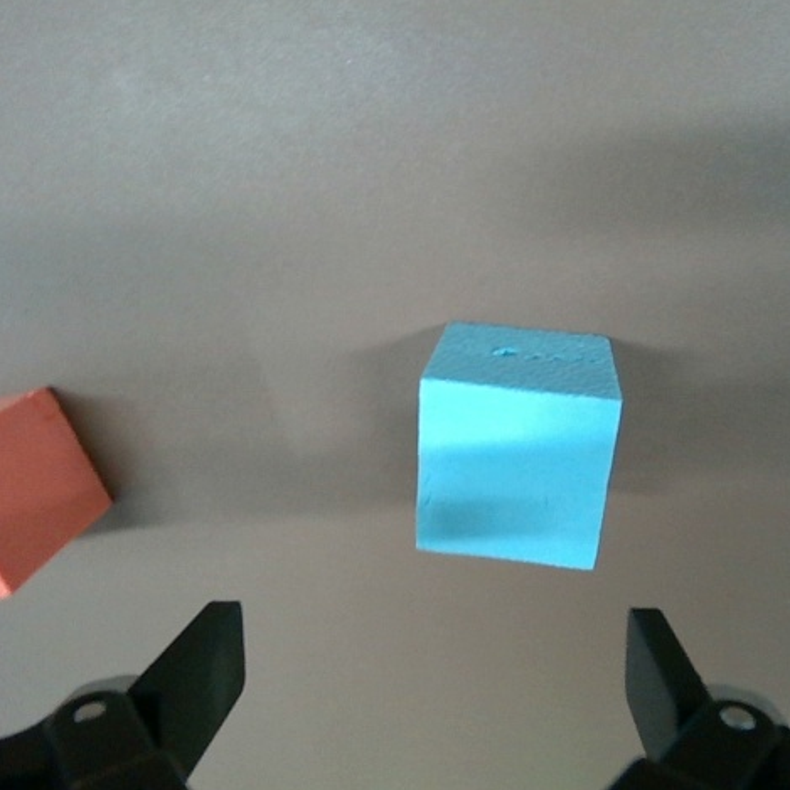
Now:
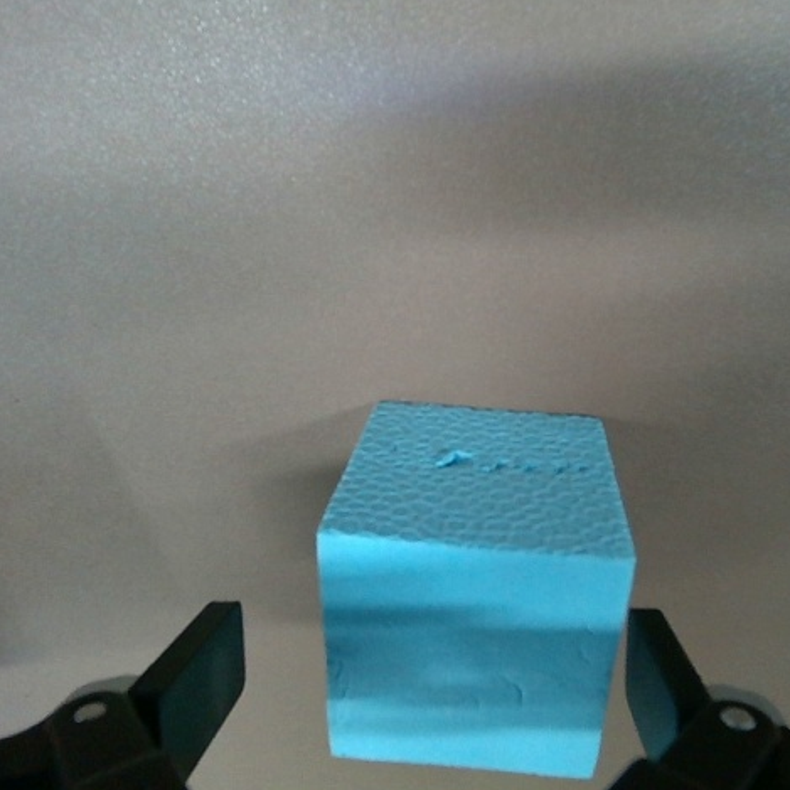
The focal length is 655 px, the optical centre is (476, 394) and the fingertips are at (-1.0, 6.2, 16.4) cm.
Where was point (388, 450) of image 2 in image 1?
[460, 345]
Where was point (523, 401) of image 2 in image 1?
[552, 325]
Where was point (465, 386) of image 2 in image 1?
[512, 313]
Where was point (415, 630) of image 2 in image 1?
[477, 449]
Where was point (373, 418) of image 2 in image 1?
[447, 329]
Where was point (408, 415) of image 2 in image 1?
[472, 329]
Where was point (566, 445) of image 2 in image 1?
[582, 349]
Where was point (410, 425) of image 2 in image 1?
[473, 334]
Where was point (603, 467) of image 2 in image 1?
[606, 360]
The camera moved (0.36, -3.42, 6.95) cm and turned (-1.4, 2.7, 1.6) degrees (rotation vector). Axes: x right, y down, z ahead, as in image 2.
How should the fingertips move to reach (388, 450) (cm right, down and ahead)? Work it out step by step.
In image 1: (460, 345)
Lens distortion: small
Without the rotation = (460, 345) rotated by (1.4, -2.7, -1.6) degrees = (427, 330)
Shift in y = 330 − 450 = -120 px
Pixels from centre = 330 − 394 = -64 px
Depth = (focal length × move down − pixels from centre × move ahead) ÷ shift = (655 × (-3.42) − (-64) × 6.95) ÷ (-120) = (-2240.1 − (-444.8)) ÷ (-120) = -1795.3 ÷ (-120) = 15.0 cm
Right of the camera = (x − centre x) × depth ÷ focal length = (388 − 476) × 15.0 ÷ 655 = -2.0 cm
Down from the camera = (y − centre y) × depth ÷ focal length = (450 − 394) × 15.0 ÷ 655 = 1.3 cm
From the fingertips = (right, down, depth) − fingertips = (-2.0, 1.3, 15.0) − (-1.0, 6.2, 16.4) = (-1.0, -4.9, -1.4) cm
Between the fingers? no
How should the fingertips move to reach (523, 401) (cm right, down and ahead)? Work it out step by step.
In image 1: (552, 325)
Lens distortion: small
Without the rotation = (552, 325) rotated by (1.4, -2.7, -1.6) degrees = (519, 307)
Shift in y = 307 − 401 = -94 px
Pixels from centre = 307 − 394 = -87 px
Depth = (focal length × move down − pixels from centre × move ahead) ÷ shift = (655 × (-3.42) − (-87) × 6.95) ÷ (-94) = (-2240.1 − (-604.65)) ÷ (-94) = -1635.45 ÷ (-94) = 17.4 cm
Right of the camera = (x − centre x) × depth ÷ focal length = (523 − 476) × 17.4 ÷ 655 = 1.2 cm
Down from the camera = (y − centre y) × depth ÷ focal length = (401 − 394) × 17.4 ÷ 655 = 0.2 cm
From the fingertips = (right, down, depth) − fingertips = (1.2, 0.2, 17.4) − (-1.0, 6.2, 16.4) = (2.2, -6.0, 1.0) cm
Between the fingers? no
